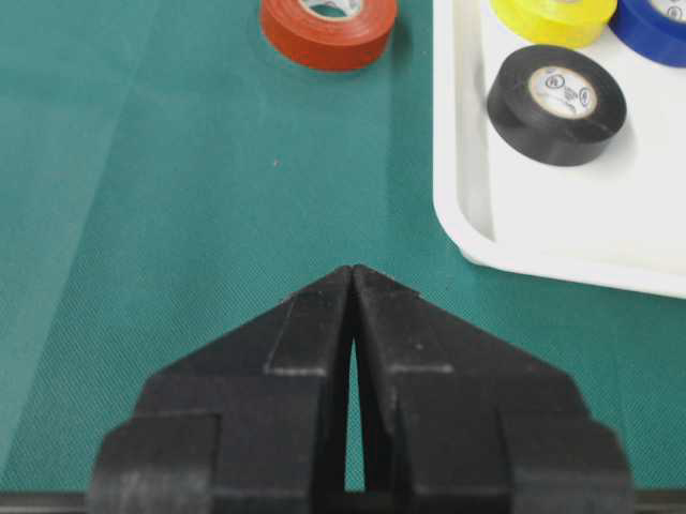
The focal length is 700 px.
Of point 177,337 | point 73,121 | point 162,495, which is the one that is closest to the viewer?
point 162,495

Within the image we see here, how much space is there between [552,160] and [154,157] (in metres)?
0.20

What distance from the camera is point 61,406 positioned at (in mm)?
261

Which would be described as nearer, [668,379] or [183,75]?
[668,379]

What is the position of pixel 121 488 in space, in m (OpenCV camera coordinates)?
(-0.024, 0.024, 0.077)

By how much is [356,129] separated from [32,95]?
0.519ft

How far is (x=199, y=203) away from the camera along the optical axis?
0.32 metres

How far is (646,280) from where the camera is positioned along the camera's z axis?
0.30 meters

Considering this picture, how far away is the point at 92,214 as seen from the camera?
0.31 metres

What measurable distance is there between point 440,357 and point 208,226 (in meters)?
0.23

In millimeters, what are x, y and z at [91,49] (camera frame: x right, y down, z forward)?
(-126, -111, 355)

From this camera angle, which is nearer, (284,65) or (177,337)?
(177,337)

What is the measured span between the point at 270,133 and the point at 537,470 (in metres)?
0.29

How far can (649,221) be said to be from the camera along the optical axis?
0.36m

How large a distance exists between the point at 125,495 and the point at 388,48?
1.157 ft

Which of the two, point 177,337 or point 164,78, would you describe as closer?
point 177,337

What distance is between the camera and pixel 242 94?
35.7 centimetres

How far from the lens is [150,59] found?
1.177ft

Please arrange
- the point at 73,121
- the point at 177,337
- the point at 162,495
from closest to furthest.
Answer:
the point at 162,495 < the point at 177,337 < the point at 73,121

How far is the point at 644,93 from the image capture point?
1.336ft

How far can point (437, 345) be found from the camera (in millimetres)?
103

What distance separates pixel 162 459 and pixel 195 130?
0.28 m

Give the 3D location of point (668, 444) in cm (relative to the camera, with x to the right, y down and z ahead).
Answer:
(13.9, 7.5, 29.3)
